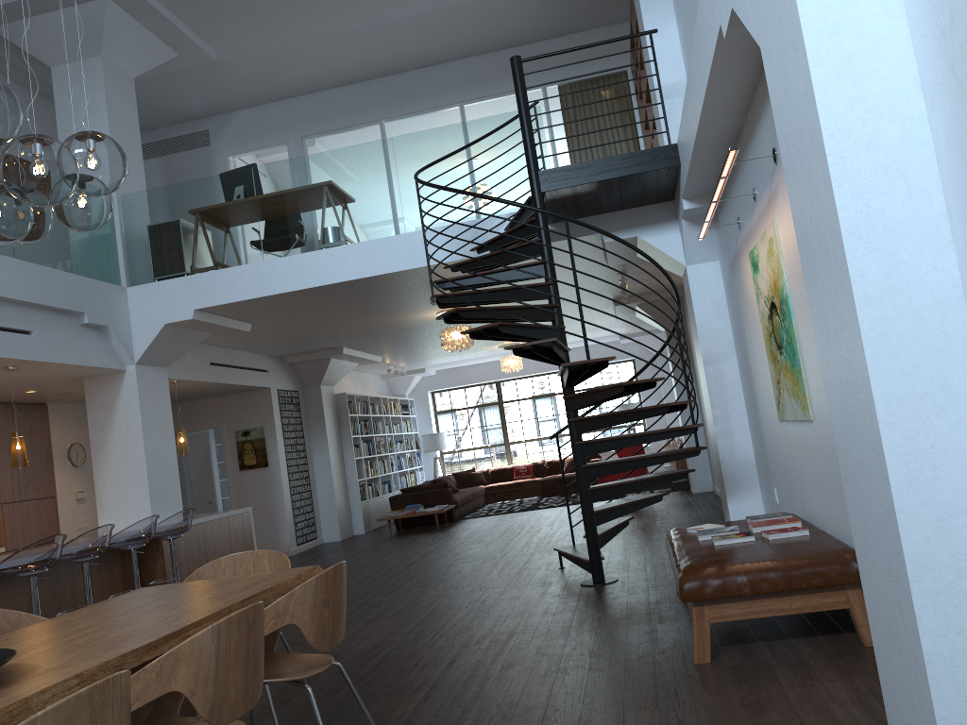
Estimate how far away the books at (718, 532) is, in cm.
504.4
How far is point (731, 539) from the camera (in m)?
4.76
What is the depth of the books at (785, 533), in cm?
470.3
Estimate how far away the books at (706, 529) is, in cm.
536.5
